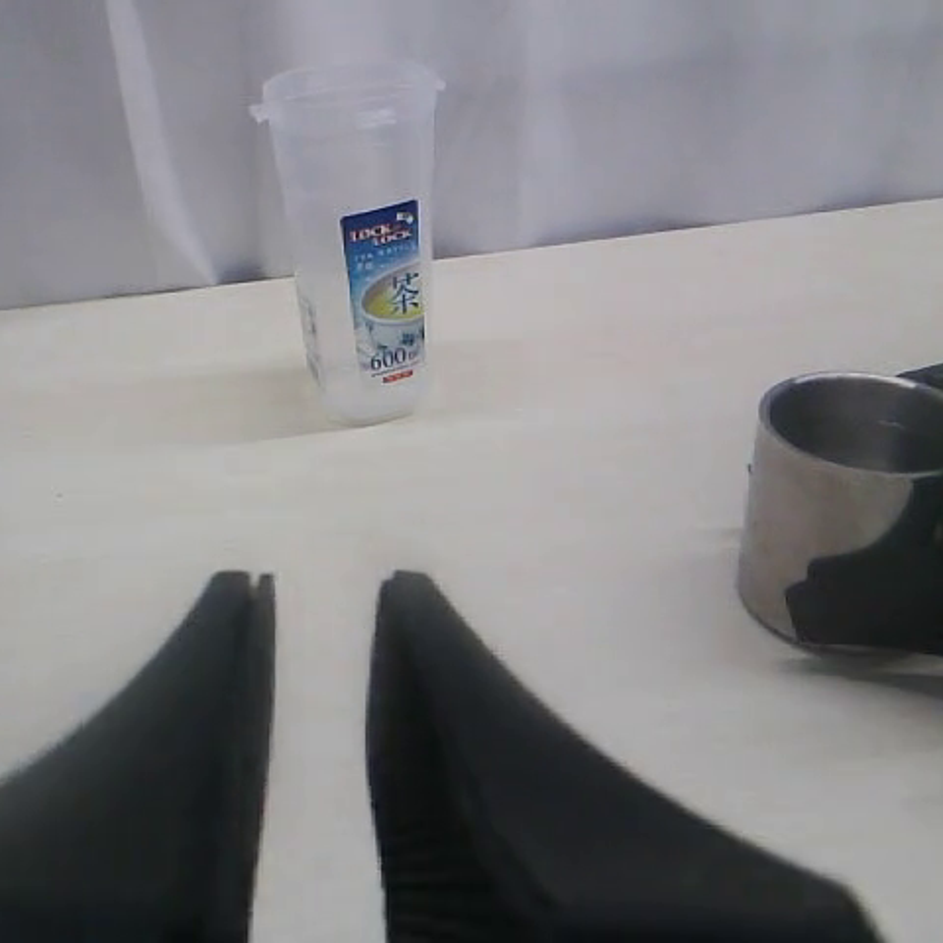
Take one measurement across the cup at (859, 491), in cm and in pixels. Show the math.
True size ~ 9.8 cm
Edge pixels: (847, 644), (869, 376)
Size in the image = sqrt((869 - 847)**2 + (644 - 376)**2) = 269 px
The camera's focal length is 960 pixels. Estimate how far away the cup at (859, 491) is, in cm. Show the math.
Distance from the camera = focal length * true size / size in the image = 960 * 9.8 / 269 = 35.0 cm
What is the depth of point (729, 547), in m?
0.404
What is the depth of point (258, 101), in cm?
61.7
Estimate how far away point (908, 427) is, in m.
0.354
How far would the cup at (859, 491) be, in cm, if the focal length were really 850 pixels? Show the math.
Distance from the camera = focal length * true size / size in the image = 850 * 9.8 / 269 = 31.0 cm
